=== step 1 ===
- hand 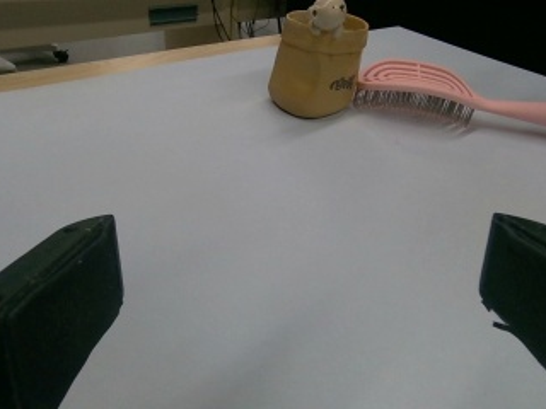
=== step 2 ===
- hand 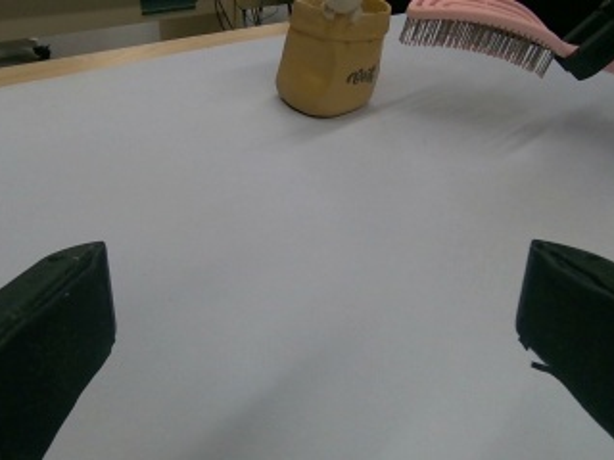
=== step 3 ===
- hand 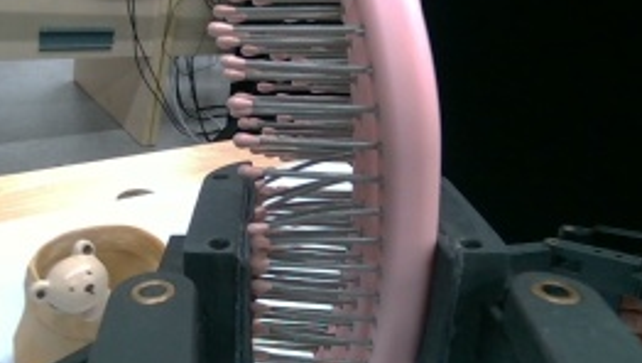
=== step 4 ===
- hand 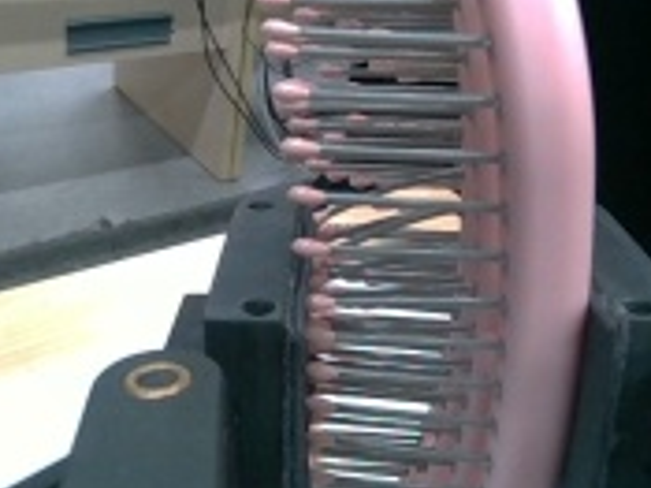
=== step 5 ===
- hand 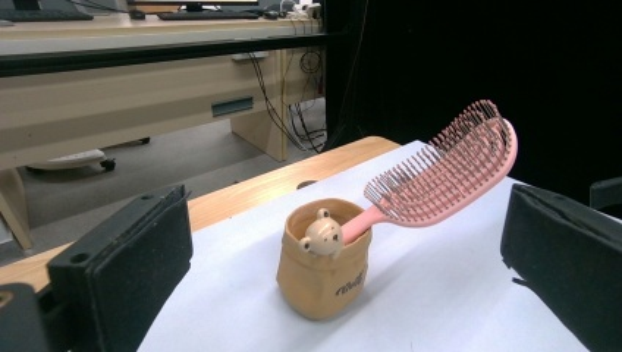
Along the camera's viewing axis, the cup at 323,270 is 9.7 inches out.
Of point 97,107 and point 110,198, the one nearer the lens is point 97,107.
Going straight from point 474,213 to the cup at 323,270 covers 10.8 inches.
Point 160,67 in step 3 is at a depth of 64.6 inches.
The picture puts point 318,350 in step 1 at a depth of 6.5 inches.
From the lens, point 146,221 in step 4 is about 65.8 inches away.
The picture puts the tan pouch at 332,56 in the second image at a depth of 11.9 inches.
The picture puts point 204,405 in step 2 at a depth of 5.8 inches.
